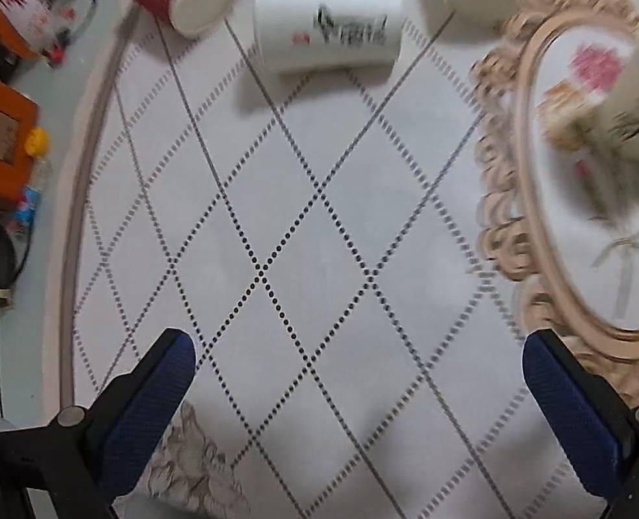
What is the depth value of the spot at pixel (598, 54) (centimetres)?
21.2 cm
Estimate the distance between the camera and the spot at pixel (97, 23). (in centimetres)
33.5 cm
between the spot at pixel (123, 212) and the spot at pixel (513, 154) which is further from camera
The spot at pixel (123, 212)
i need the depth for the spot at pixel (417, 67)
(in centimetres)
24.3 cm
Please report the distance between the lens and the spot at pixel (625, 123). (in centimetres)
17.7 cm
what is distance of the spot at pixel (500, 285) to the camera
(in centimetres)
21.7 cm
